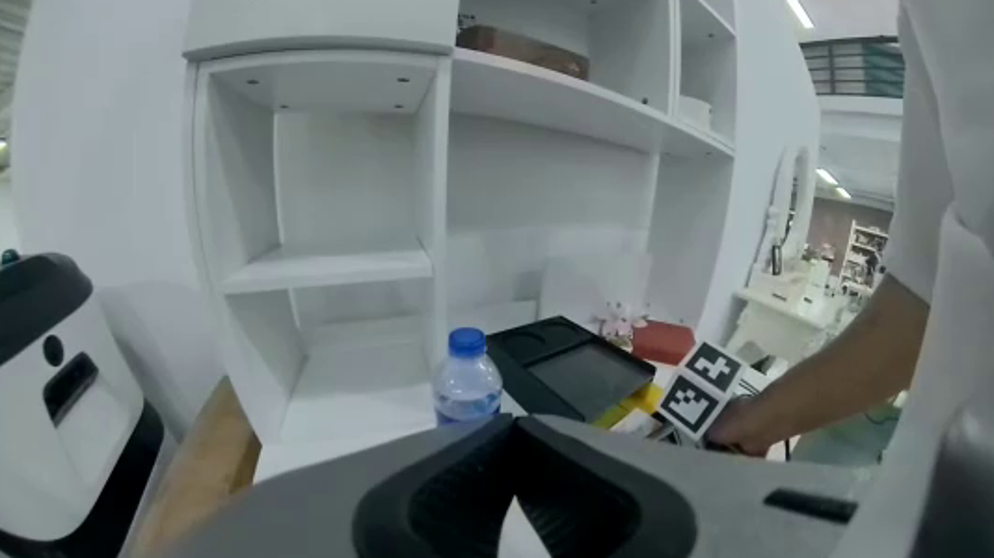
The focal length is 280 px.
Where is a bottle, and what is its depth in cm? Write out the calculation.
Pixel: (464, 378)
Edge pixels: (436, 377), (499, 377)
Size in the image = 499 − 436 = 63 px
Physical size ≈ 5.5 cm
Distance = focal length × physical size ÷ size in the image = 280 × 5.5 ÷ 63 = 24.4 cm
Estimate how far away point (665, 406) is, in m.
0.28
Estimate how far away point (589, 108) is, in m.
0.43
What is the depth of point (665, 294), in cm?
81.2
